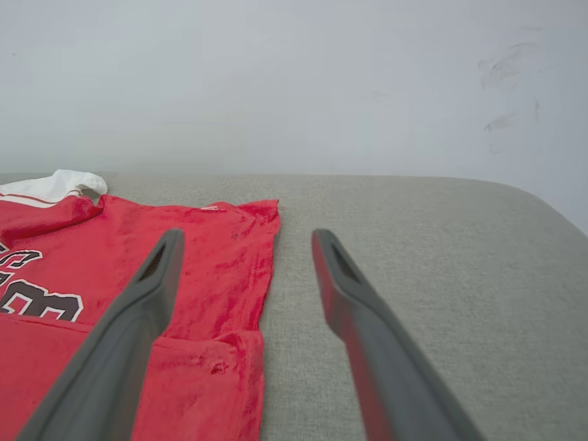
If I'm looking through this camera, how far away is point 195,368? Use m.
0.201 m
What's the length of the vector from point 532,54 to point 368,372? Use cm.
64.4 cm
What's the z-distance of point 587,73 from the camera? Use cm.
54.6 cm
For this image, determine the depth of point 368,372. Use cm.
6.8 cm
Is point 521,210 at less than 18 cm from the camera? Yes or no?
No
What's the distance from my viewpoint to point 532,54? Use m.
0.532 m
